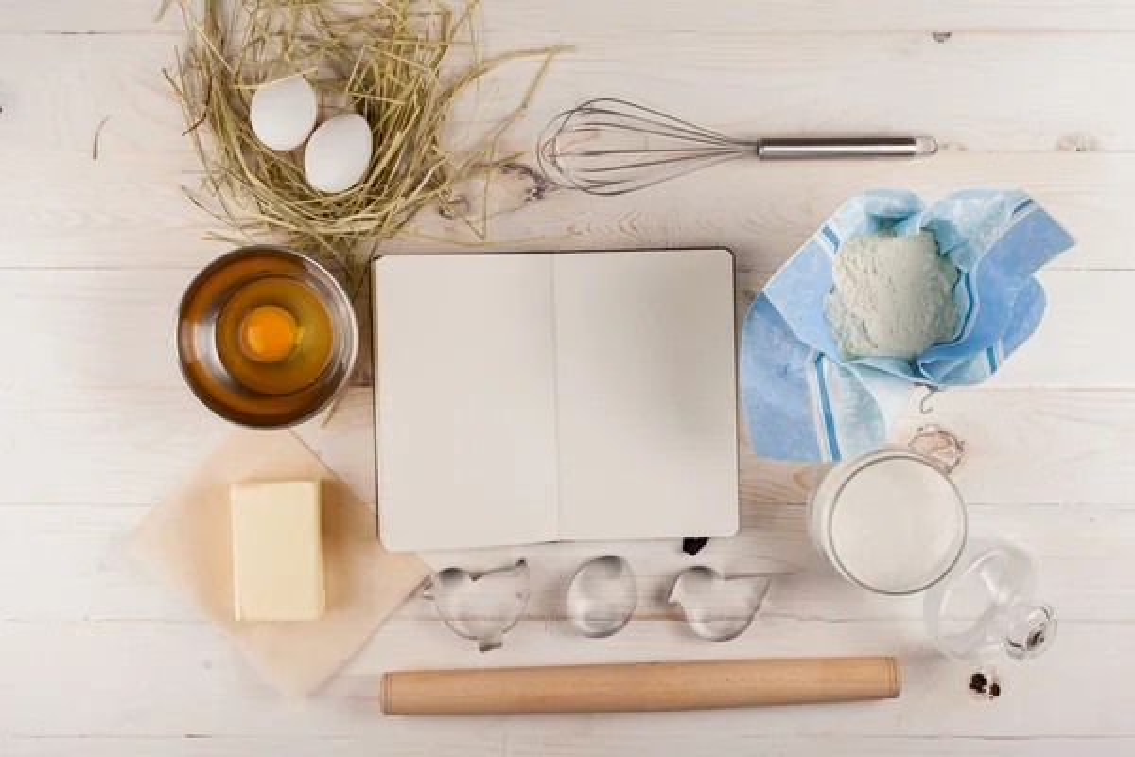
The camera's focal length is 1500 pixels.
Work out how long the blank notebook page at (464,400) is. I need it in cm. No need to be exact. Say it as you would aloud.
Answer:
twenty-one centimetres
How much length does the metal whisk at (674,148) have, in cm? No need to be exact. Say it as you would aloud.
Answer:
twenty-nine centimetres
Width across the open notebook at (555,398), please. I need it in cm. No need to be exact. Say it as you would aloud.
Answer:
twenty-six centimetres
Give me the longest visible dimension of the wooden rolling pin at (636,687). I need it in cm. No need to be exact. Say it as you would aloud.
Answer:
thirty-eight centimetres
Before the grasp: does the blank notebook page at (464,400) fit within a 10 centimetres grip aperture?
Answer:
nope
